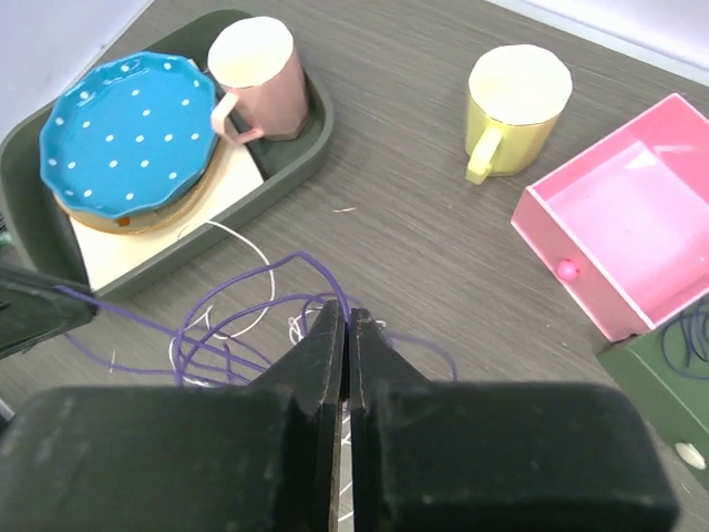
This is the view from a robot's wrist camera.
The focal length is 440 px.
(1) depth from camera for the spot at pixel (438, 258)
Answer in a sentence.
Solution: The camera is separated from the spot at pixel (438, 258) by 44.0 centimeters.
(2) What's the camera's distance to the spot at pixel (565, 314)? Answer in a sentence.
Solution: The camera is separated from the spot at pixel (565, 314) by 40.7 centimeters.
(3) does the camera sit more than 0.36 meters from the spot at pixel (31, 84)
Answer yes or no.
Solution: yes
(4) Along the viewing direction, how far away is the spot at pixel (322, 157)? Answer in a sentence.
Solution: The spot at pixel (322, 157) appears at a camera distance of 47.0 centimeters.
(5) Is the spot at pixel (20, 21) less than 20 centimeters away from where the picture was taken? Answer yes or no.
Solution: no
